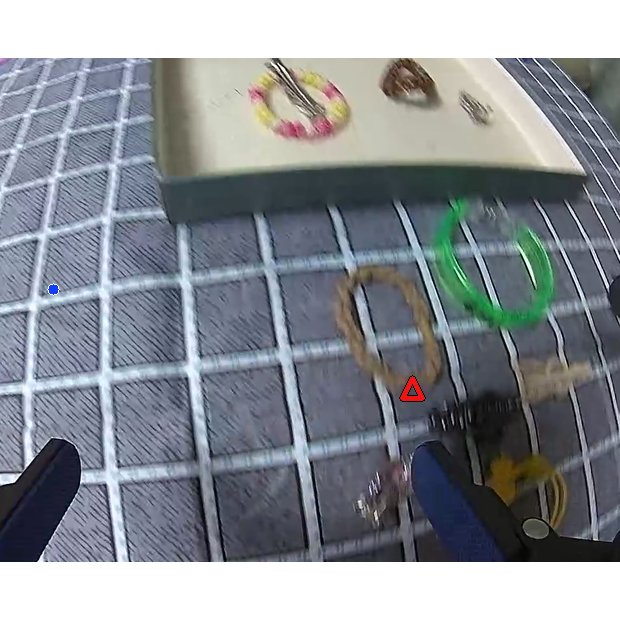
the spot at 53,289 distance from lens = 16.4 cm
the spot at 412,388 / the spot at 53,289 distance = 17.6 cm
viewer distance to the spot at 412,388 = 17.2 cm
